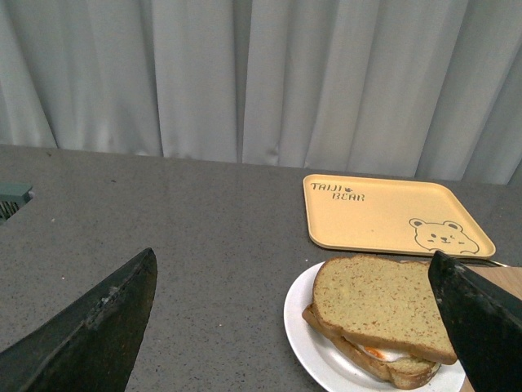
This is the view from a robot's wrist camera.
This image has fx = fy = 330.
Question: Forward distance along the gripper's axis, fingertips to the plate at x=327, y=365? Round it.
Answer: The forward distance from the fingertips along the gripper's pointing direction to the plate at x=327, y=365 is 13cm.

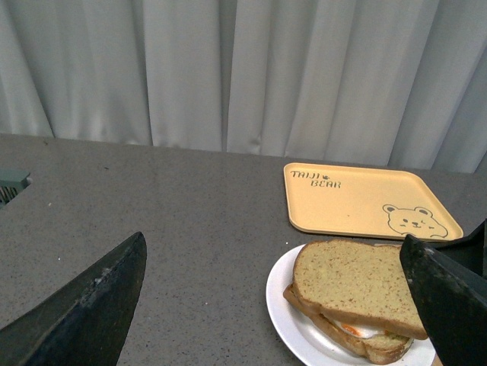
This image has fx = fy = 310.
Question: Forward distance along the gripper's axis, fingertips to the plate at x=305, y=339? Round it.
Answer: The forward distance from the fingertips along the gripper's pointing direction to the plate at x=305, y=339 is 13cm.

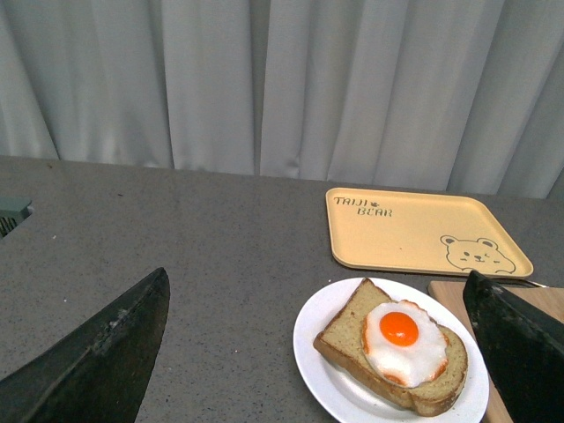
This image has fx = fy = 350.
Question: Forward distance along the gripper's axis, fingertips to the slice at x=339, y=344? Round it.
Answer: The forward distance from the fingertips along the gripper's pointing direction to the slice at x=339, y=344 is 16cm.

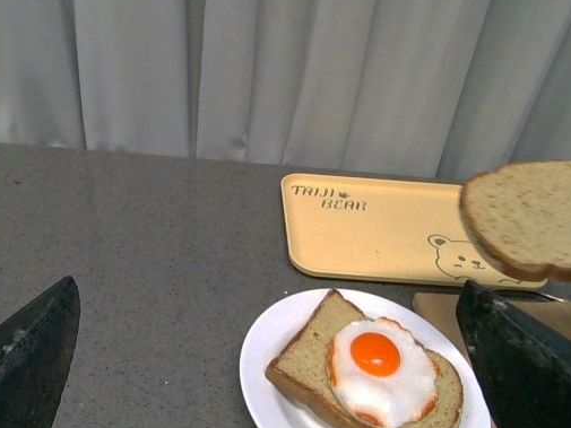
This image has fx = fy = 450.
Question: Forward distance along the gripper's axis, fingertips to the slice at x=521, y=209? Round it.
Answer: The forward distance from the fingertips along the gripper's pointing direction to the slice at x=521, y=209 is 20cm.

